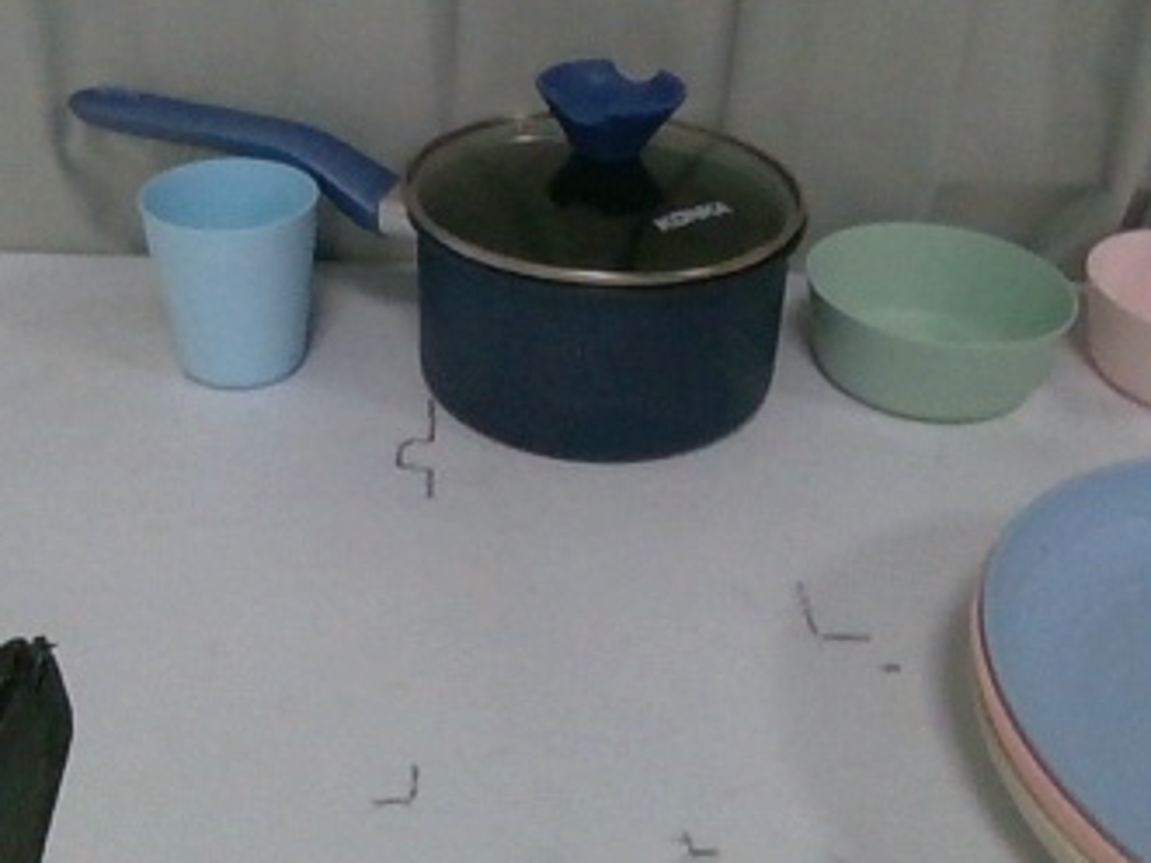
**Facing the lens head-on, would the light-blue cup be off to your right or left?**
Right.

**Should someone behind the camera, looking the same way, grab the light-blue cup with their right or left hand to avoid reaching across their body?**
Left.

